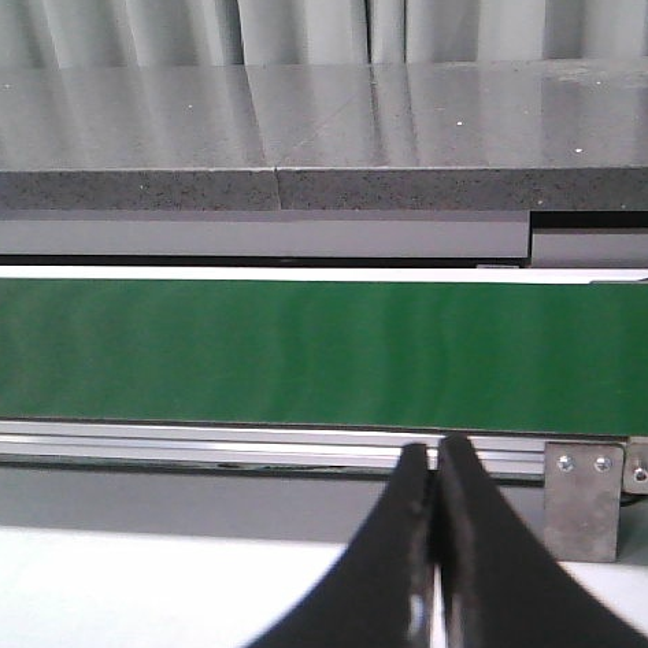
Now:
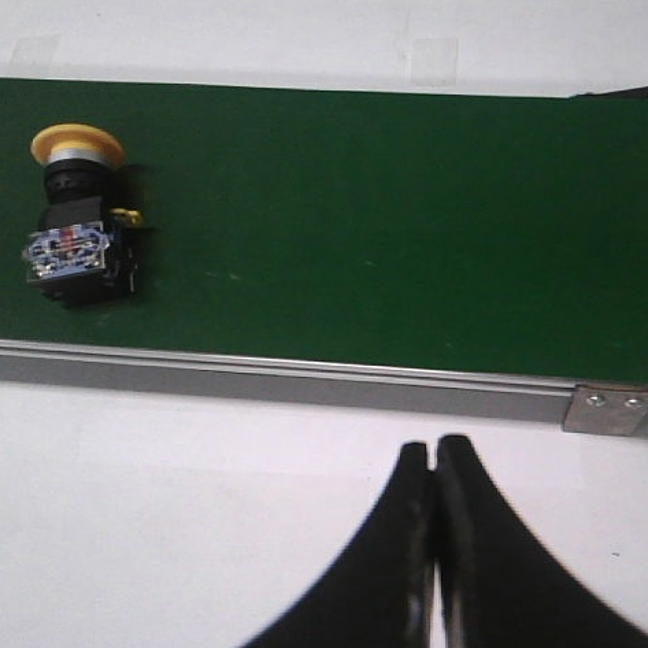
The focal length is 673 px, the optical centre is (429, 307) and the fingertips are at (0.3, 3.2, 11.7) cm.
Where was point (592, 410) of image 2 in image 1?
[567, 494]
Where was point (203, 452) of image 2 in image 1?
[148, 582]
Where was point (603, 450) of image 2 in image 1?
[589, 574]
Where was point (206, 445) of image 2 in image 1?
[152, 576]
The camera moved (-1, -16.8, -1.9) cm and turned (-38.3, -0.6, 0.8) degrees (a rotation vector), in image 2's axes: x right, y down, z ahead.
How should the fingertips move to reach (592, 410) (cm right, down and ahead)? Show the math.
Same point in image 1: (567, 494)
Lens distortion: small
Corrected for the turn = (567, 494) rotated by (38.3, 0.6, -0.8) degrees = (581, 22)
Disparity in y = 22 - 410 = -388 px
Pixels from centre = 22 - 307 = -285 px
Depth = (focal length * move down - pixels from centre * move ahead) / disparity = (673 * (-16.8) - (-285) * (-1.9)) / (-388) = (-11306.4 - 541.5) / (-388) = -11847.9 / (-388) = 30.5 cm
Right of the camera = (x - centre x) * depth / focal length = (592 - 429) * 30.5 / 673 = 7.4 cm
Down from the camera = (y - centre y) * depth / focal length = (410 - 307) * 30.5 / 673 = 4.7 cm
Offset = (right, down, depth) - fingertips = (7.4, 4.7, 30.5) - (0.3, 3.2, 11.7) = (7.1, 1.5, 18.8) cm
Between the fingers? no
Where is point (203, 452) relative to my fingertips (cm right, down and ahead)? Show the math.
Same point in image 1: (148, 582)
Lens distortion: small
Corrected for the turn = (148, 582) rotated by (38.3, 0.6, -0.8) degrees = (168, 117)
Disparity in y = 117 - 452 = -335 px
Pixels from centre = 117 - 307 = -190 px
Depth = (focal length * move down - pixels from centre * move ahead) / disparity = (673 * (-16.8) - (-190) * (-1.9)) / (-335) = (-11306.4 - 361) / (-335) = -11667.4 / (-335) = 34.8 cm
Right of the camera = (x - centre x) * depth / focal length = (203 - 429) * 34.8 / 673 = -11.7 cm
Down from the camera = (y - centre y) * depth / focal length = (452 - 307) * 34.8 / 673 = 7.5 cm
Offset = (right, down, depth) - fingertips = (-11.7, 7.5, 34.8) - (0.3, 3.2, 11.7) = (-12.0, 4.3, 23.1) cm
Between the fingers? no
